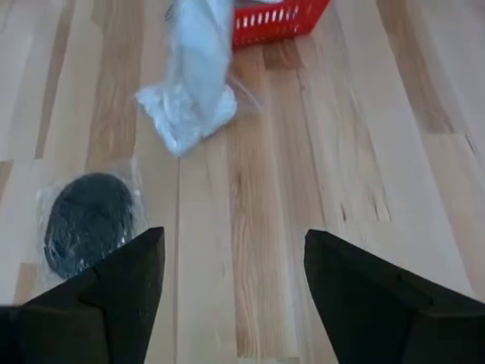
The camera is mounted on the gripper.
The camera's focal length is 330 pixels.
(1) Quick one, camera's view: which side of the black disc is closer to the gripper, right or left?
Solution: Right
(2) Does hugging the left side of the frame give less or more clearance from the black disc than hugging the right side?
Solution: Less
